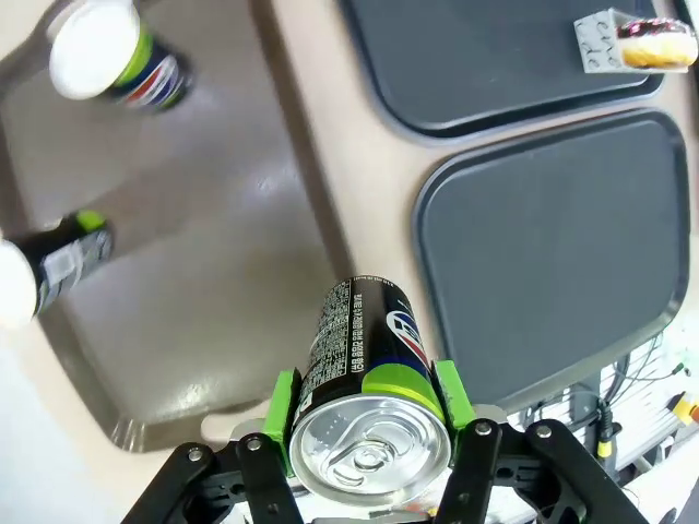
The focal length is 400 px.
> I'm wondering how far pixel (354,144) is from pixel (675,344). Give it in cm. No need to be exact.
roughly 75 cm
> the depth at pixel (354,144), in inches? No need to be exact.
roughly 12 in
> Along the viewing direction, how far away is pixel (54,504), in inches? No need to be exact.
roughly 15 in
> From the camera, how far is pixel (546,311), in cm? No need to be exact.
roughly 36 cm
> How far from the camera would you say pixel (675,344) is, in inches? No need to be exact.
roughly 23 in
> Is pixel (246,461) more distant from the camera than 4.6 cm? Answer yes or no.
yes
